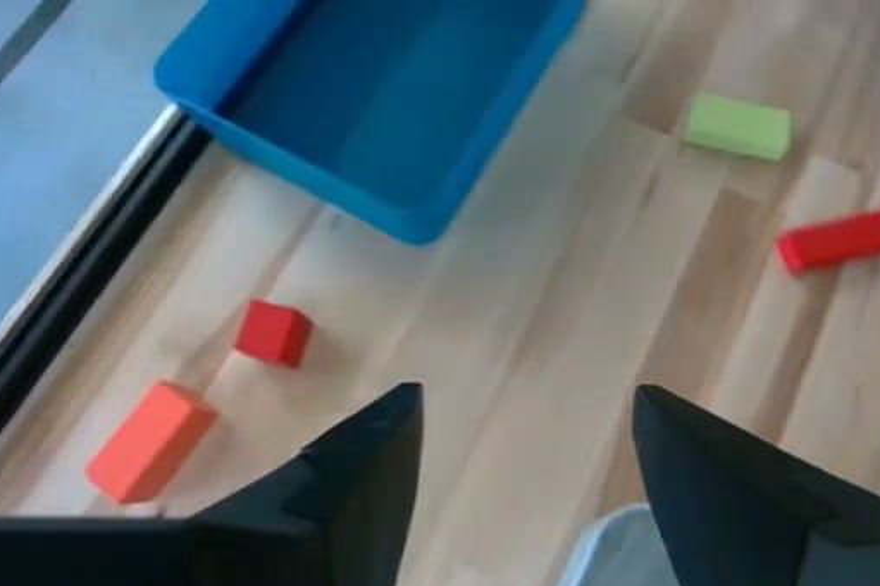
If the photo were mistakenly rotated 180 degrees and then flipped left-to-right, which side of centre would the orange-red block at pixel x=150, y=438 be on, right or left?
left
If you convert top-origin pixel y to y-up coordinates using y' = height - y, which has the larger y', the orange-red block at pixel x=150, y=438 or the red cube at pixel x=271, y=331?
the red cube
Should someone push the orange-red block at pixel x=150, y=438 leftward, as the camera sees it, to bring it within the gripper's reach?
no
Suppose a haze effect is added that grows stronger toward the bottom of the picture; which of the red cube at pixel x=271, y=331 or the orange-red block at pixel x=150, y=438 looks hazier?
the orange-red block
